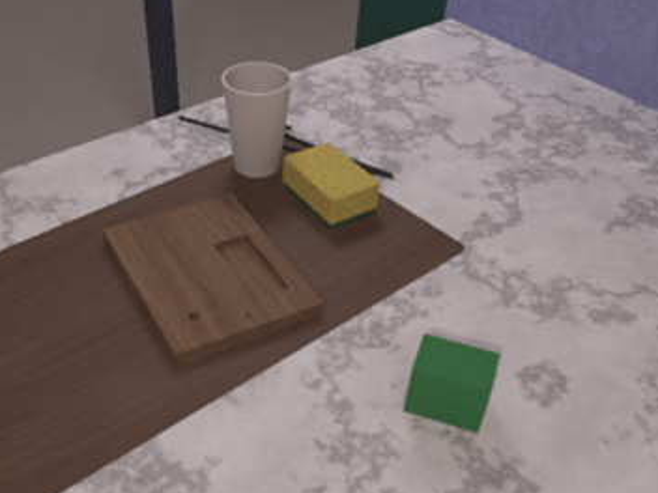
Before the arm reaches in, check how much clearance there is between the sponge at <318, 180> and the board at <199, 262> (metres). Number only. 0.063
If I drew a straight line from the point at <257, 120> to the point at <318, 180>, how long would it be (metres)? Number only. 0.090
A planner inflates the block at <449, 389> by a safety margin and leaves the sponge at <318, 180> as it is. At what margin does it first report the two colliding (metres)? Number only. 0.204
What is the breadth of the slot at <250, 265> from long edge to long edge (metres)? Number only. 0.036
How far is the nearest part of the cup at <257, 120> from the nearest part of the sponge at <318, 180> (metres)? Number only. 0.021
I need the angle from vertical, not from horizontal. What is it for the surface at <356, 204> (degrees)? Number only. 0
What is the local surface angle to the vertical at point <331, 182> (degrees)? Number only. 89
